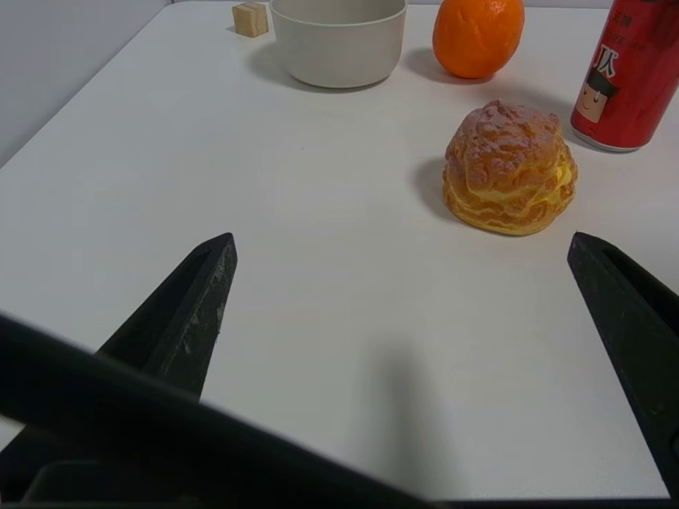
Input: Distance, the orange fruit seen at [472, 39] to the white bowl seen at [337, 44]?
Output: about 10.9 cm
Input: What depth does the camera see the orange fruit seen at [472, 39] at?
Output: about 36.1 cm
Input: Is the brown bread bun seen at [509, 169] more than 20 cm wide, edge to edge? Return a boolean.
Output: false
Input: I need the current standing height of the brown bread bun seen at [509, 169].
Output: about 5.8 cm
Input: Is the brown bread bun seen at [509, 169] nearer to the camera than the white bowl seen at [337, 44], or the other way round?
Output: the brown bread bun
